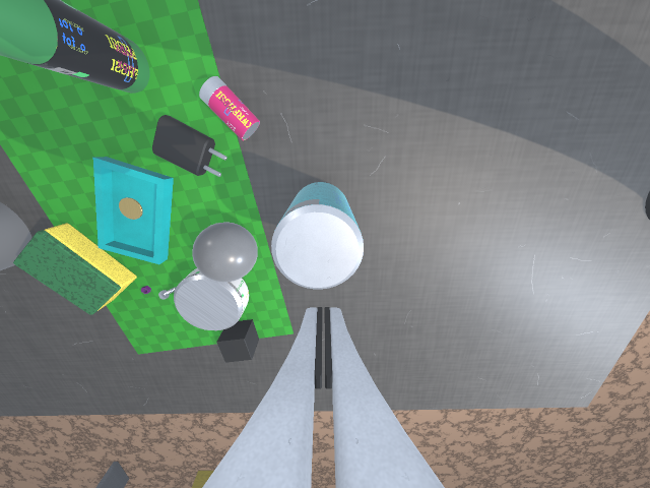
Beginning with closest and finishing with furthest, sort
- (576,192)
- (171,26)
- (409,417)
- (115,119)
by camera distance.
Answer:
(171,26) < (115,119) < (576,192) < (409,417)

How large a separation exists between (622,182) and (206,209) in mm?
481

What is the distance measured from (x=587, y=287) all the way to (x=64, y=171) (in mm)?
671

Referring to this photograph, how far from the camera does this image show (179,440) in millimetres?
1872

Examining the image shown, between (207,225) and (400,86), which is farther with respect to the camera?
(207,225)

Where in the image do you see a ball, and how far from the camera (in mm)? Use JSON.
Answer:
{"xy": [224, 252], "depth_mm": 223}

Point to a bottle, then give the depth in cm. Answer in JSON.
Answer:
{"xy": [70, 44], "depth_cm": 15.2}

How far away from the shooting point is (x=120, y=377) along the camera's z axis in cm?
38.2

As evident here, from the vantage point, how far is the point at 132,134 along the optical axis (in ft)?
0.785

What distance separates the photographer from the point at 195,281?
10.52 inches

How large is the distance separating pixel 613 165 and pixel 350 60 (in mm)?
311

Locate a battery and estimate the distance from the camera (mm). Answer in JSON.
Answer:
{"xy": [229, 108], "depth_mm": 207}

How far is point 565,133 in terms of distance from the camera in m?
0.240

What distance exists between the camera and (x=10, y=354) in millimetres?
362

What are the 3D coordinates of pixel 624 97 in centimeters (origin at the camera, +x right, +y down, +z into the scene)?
(30.0, -14.7, 22.7)

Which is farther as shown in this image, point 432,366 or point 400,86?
point 432,366

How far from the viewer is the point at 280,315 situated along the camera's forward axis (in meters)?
0.330

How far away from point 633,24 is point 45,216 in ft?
2.113

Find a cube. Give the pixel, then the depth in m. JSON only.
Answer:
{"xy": [239, 342], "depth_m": 0.299}

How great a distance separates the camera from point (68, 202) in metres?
0.267

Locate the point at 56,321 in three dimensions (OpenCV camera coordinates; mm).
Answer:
(-399, 115, 337)

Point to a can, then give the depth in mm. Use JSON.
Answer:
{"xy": [318, 238], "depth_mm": 155}

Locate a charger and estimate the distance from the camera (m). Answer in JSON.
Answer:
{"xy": [184, 146], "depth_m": 0.223}
